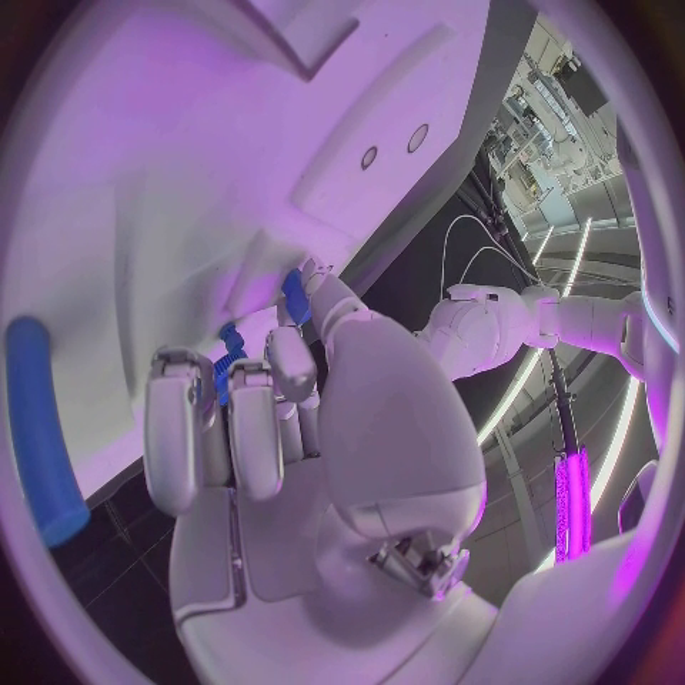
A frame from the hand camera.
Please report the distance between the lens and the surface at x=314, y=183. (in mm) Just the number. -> 80
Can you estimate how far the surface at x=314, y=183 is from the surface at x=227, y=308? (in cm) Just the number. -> 8.0
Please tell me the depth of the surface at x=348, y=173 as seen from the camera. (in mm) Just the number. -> 90
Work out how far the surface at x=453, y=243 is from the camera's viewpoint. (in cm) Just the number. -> 54.6
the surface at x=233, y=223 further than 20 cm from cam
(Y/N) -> N
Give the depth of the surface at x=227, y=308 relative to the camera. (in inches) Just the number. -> 4.4
